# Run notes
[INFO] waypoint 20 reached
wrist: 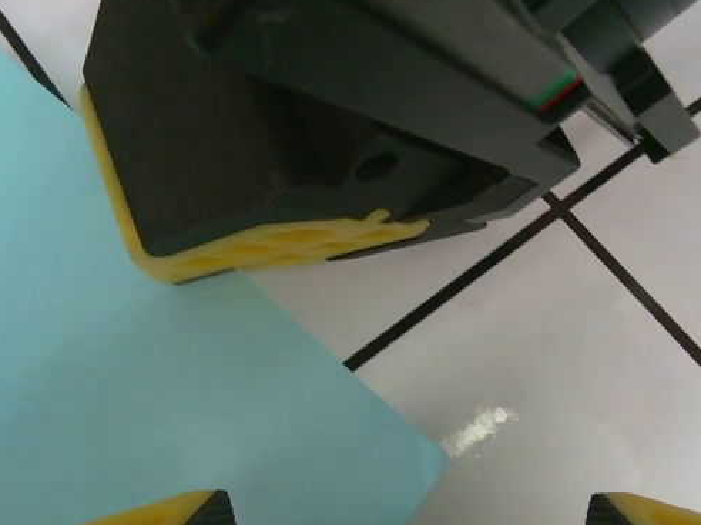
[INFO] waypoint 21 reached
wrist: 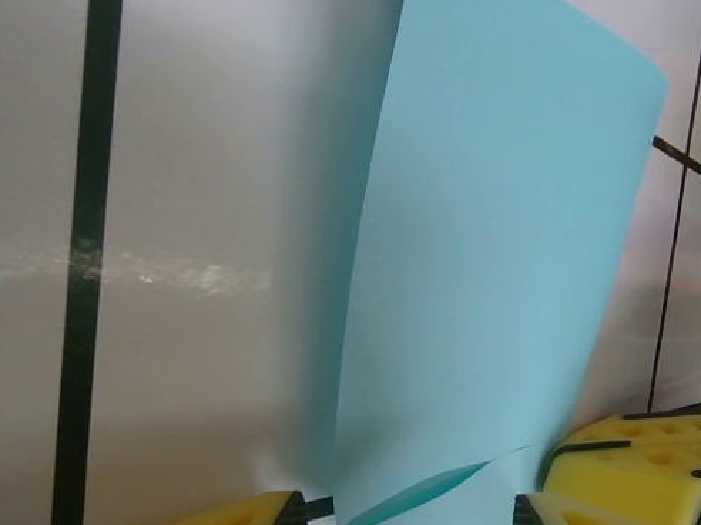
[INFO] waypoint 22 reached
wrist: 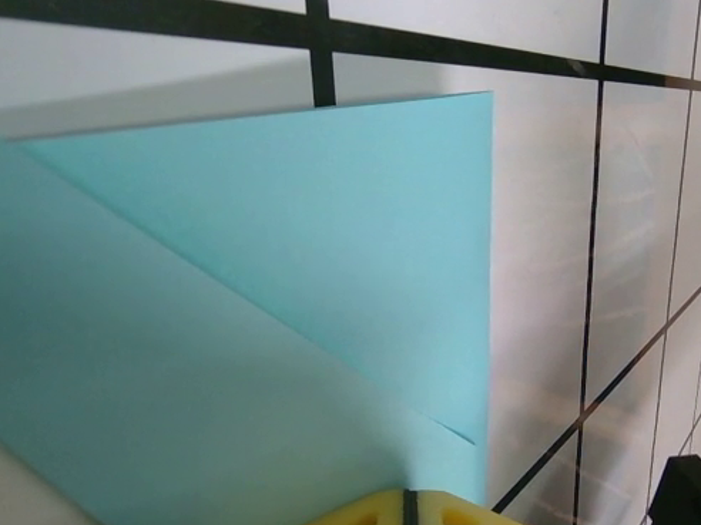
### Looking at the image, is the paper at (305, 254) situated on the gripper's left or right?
left

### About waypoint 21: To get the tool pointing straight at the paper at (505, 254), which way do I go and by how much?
right 0.02 m, up 0.03 m

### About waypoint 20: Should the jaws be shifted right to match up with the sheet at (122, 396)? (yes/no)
no

